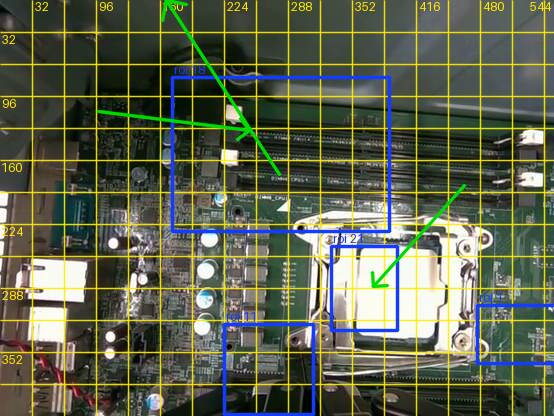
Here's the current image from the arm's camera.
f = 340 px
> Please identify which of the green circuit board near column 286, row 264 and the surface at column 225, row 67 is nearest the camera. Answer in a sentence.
The closer one is the surface at column 225, row 67.
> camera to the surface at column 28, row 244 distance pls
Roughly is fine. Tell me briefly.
Estimated at 0.14 metres.
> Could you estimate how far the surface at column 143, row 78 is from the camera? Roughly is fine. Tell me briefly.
Around 0.16 metres.
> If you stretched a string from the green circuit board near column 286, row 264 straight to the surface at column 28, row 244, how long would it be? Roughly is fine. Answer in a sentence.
My estimate is 0.11 metres.
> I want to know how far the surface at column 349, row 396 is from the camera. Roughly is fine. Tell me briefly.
0.10 metres, roughly.
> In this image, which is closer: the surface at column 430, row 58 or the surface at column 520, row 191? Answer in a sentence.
That would be the surface at column 430, row 58.
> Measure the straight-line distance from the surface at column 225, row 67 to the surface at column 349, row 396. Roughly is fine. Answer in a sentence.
I get 0.13 metres.
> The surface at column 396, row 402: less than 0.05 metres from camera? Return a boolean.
false
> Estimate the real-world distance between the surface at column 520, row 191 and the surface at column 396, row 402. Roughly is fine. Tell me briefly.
approx 0.12 metres
